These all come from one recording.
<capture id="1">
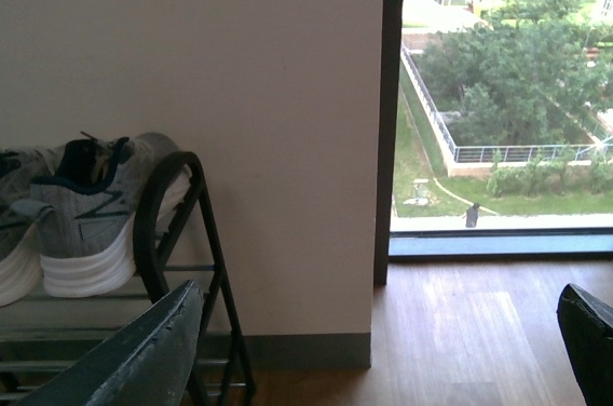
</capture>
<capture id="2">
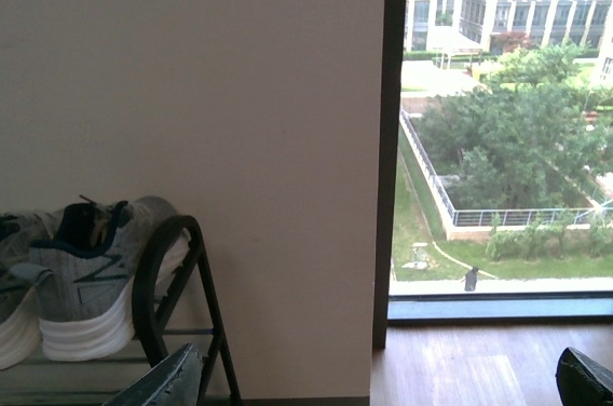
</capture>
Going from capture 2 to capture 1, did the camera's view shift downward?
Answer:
Yes.
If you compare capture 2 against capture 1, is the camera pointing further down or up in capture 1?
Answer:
Down.
